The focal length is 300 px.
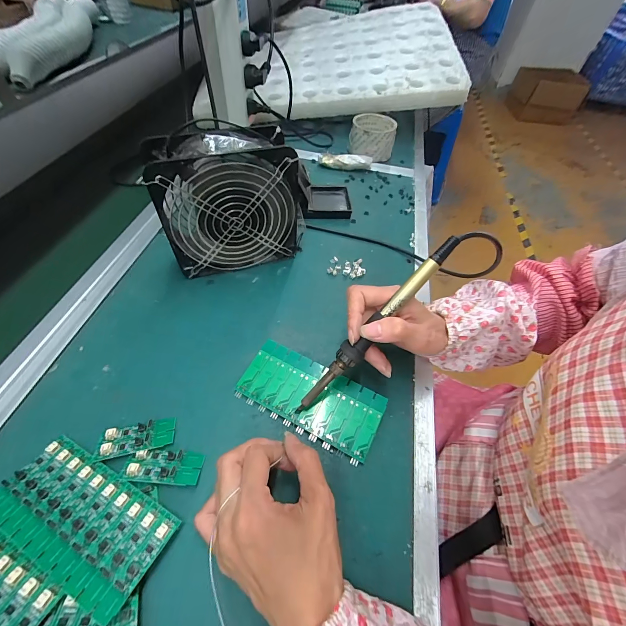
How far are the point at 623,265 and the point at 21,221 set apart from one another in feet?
2.66

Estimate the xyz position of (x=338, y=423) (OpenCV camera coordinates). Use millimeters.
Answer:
(23, 104, 280)

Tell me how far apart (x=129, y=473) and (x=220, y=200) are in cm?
26.1

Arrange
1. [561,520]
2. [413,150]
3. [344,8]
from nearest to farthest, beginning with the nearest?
[561,520] < [413,150] < [344,8]

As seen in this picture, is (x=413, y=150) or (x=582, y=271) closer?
(x=582, y=271)

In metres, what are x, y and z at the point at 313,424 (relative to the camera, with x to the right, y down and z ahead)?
(0.001, 0.104, 0.280)

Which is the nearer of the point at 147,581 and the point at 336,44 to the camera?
the point at 147,581

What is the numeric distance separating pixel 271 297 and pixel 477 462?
31.8cm

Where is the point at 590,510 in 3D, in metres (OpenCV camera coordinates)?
(0.157, 0.112, 0.170)

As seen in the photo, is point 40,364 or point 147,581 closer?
point 147,581

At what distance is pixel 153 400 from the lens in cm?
29.0

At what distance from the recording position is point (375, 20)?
73.9cm

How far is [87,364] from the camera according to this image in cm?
30.8

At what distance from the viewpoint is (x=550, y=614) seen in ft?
0.76

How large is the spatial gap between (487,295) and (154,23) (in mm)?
1603

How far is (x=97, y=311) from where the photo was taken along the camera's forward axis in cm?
34.7

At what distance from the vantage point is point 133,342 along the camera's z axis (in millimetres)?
327

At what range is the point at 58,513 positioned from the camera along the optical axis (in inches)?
8.76

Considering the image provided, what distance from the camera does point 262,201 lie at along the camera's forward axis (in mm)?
331

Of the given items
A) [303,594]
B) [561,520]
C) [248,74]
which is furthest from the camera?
[248,74]

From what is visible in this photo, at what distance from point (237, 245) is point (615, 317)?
359 mm

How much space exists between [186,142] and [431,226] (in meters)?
1.81

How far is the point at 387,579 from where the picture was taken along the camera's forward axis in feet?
0.72
